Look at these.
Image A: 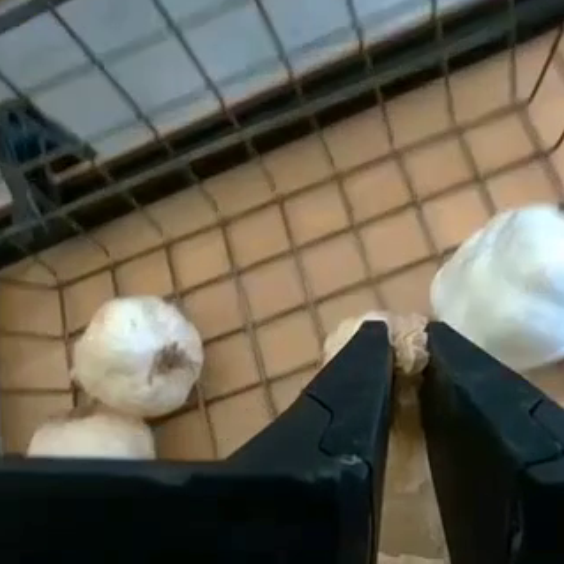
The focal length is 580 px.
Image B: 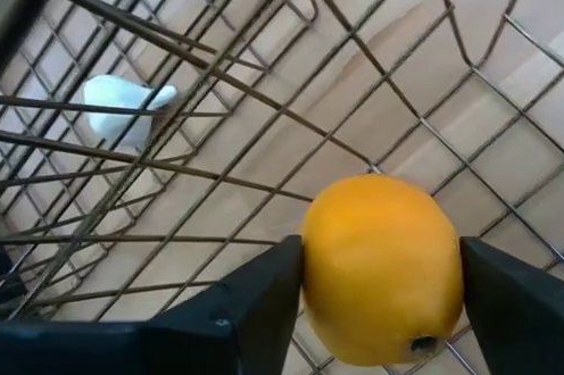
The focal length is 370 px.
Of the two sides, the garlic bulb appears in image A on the left.
